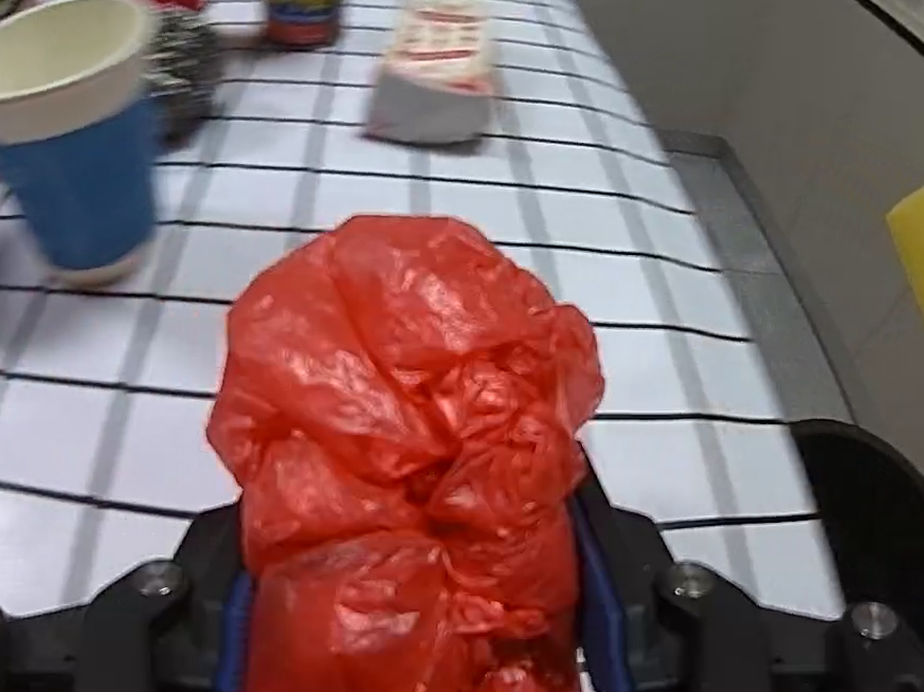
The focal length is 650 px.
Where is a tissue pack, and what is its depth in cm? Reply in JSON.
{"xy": [437, 80], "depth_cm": 27.5}
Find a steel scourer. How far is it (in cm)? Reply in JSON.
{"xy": [185, 70], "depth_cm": 25.3}
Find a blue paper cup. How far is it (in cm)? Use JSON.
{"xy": [72, 144], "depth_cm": 16.3}
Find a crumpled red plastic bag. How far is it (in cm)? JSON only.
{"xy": [411, 504], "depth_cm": 8.3}
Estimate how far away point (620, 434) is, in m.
0.190
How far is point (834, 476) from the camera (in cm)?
45.8
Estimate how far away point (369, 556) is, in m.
0.076
